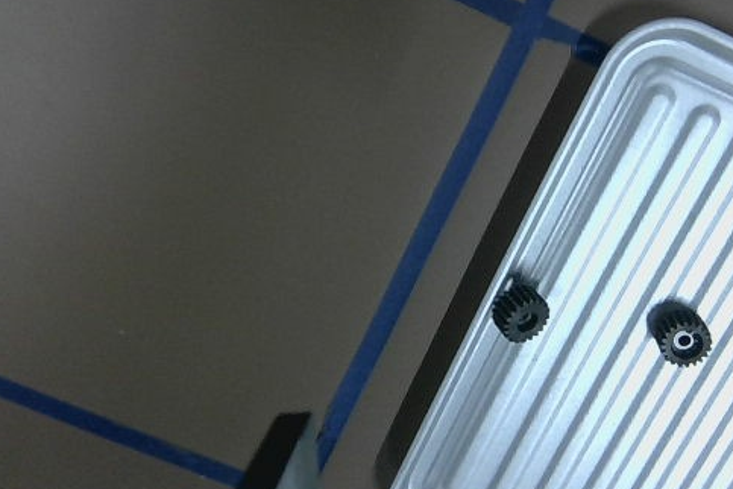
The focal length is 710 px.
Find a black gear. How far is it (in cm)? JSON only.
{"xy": [519, 312], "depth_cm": 27.9}
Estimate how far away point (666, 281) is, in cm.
29.6
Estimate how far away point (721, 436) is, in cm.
31.6
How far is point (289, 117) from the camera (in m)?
0.280
